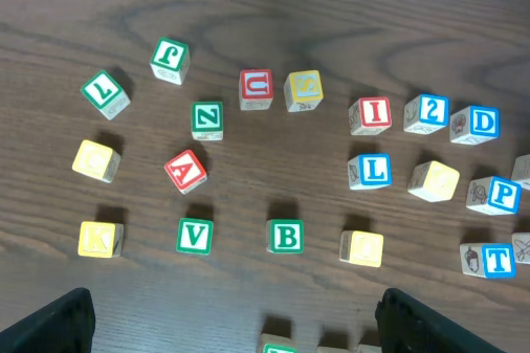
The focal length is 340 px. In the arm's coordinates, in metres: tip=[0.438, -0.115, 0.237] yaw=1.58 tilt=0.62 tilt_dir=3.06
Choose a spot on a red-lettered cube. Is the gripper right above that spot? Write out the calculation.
Red-lettered cube: at (184, 169)
Spot straight below the gripper: (214, 261)
Offset right in the picture ~ -0.029 m
Offset up in the picture ~ 0.085 m
Picture right, in the arm's axes = (cos(yaw), sin(yaw)) = (cos(1.58), sin(1.58)) = (-0.009, 1.000)
Picture up, in the arm's axes = (-sin(yaw), cos(yaw)) = (-1.000, -0.009)
Move = offset right * picture right + offset up * picture up = -0.029 * (-0.009, 1.000) + 0.085 * (-1.000, -0.009) = (-0.085, -0.030) m
Target = tip + move = (0.438, -0.115) + (-0.085, -0.030) = (0.353, -0.145) m
Length of the move = sqrt((-0.085)**2 + (-0.030)**2) = 0.090 m
Lined up (within 0.02 m)? 0.090 >= 0.02, so no
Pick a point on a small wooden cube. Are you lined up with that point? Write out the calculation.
Small wooden cube: at (171, 59)
Spot straight below the gripper: (214, 261)
Offset right in the picture ~ -0.046 m
Offset up in the picture ~ 0.191 m
Picture right, in the arm's axes = (cos(yaw), sin(yaw)) = (cos(1.58), sin(1.58)) = (-0.009, 1.000)
Picture up, in the arm's axes = (-sin(yaw), cos(yaw)) = (-1.000, -0.009)
Move = offset right * picture right + offset up * picture up = -0.046 * (-0.009, 1.000) + 0.191 * (-1.000, -0.009) = (-0.191, -0.048) m
Target = tip + move = (0.438, -0.115) + (-0.191, -0.048) = (0.247, -0.163) m
Length of the move = sqrt((-0.191)**2 + (-0.048)**2) = 0.197 m
Lined up (within 0.02 m)? 0.197 >= 0.02, so no
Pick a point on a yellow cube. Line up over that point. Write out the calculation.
Yellow cube: at (96, 160)
Spot straight below the gripper: (214, 261)
Offset right in the picture ~ -0.109 m
Offset up in the picture ~ 0.091 m
Picture right, in the arm's axes = (cos(yaw), sin(yaw)) = (cos(1.58), sin(1.58)) = (-0.009, 1.000)
Picture up, in the arm's axes = (-sin(yaw), cos(yaw)) = (-1.000, -0.009)
Move = offset right * picture right + offset up * picture up = -0.109 * (-0.009, 1.000) + 0.091 * (-1.000, -0.009) = (-0.090, -0.110) m
Target = tip + move = (0.438, -0.115) + (-0.090, -0.110) = (0.348, -0.225) m
Length of the move = sqrt((-0.090)**2 + (-0.110)**2) = 0.142 m
Lined up before the move (within 0.02 m)? 0.142 >= 0.02, so no
